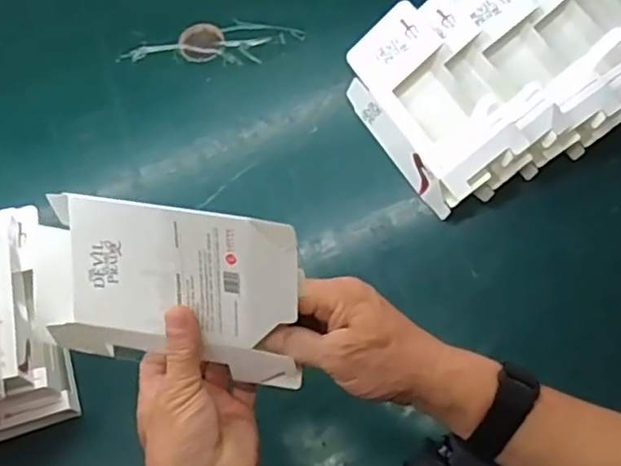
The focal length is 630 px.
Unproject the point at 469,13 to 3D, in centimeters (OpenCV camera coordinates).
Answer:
(18.0, -24.8, 71.0)

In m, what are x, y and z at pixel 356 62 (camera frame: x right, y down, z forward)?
(0.053, -0.196, 0.721)

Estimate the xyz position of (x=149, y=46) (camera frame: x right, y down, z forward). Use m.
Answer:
(-0.203, -0.236, 0.796)

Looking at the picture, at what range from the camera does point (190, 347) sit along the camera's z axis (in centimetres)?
41.6

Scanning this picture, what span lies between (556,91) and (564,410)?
15.56 inches

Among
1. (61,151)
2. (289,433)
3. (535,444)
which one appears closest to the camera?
(535,444)

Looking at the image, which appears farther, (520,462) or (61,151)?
(61,151)

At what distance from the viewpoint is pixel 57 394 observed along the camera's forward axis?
0.596m

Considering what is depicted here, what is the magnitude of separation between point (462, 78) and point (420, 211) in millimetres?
158

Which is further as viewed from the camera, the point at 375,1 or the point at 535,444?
the point at 375,1

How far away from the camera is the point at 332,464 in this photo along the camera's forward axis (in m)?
0.607

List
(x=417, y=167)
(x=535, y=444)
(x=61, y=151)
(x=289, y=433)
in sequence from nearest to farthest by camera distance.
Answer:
(x=535, y=444) → (x=289, y=433) → (x=417, y=167) → (x=61, y=151)

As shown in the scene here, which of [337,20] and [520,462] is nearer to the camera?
[520,462]

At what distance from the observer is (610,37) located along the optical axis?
68.2 centimetres

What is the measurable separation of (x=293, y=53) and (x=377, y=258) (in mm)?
286

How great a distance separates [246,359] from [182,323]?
0.050 metres

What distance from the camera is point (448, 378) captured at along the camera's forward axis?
1.318 ft

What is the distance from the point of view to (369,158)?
0.722 m

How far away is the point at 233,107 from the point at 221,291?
1.307 feet

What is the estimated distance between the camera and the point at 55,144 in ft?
2.501

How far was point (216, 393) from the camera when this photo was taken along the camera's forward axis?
1.515 feet

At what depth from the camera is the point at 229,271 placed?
409 mm

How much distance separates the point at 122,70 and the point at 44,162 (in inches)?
5.92
